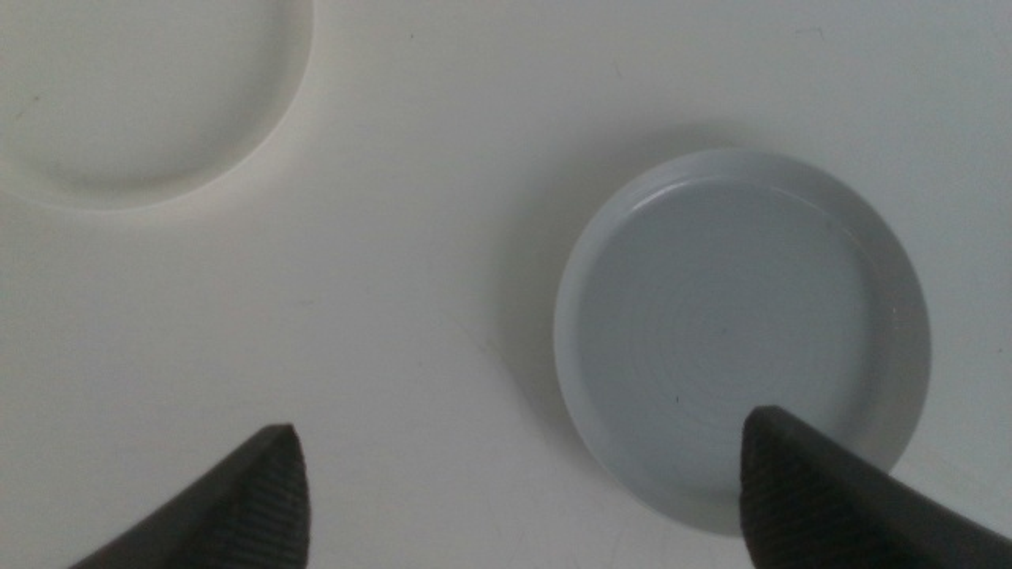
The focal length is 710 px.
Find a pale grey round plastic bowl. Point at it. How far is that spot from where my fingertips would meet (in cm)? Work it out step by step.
Where the fingertips would meet: pixel (536, 459), depth ≈ 11.9 cm
Pale grey round plastic bowl: pixel (739, 305), depth ≈ 34.9 cm
Ahead = object depth - fingertip depth = 34.9 - 11.9 = 23.0 cm
Right of the fingertips ≈ 10.6 cm
Down from the fingertips ≈ -2.0 cm
Straight-line distance = √(ahead² + right² + down²) = √(23.0² + 10.6² + (-2.0)²) = 25.4 cm
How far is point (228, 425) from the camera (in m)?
0.325
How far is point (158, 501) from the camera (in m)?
0.318
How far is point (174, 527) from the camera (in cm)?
8.3
